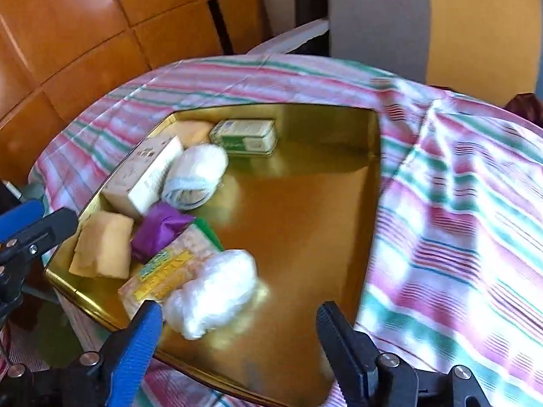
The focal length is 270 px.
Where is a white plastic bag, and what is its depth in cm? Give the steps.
Location: (207, 302)
Opposite edges: (175, 330), (252, 257)
Size in the image = sqrt((252 - 175)**2 + (330 - 257)**2) = 106 px
Actual size ~ 7.5 cm
Depth = focal length * actual size / size in the image = 270 * 7.5 / 106 = 19.1 cm
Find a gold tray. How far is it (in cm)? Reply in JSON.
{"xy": [300, 207], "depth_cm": 25.4}
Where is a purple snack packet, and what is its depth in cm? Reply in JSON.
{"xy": [165, 222], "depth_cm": 24.7}
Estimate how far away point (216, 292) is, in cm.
18.0
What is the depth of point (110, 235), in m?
0.243
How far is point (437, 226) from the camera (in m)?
0.201
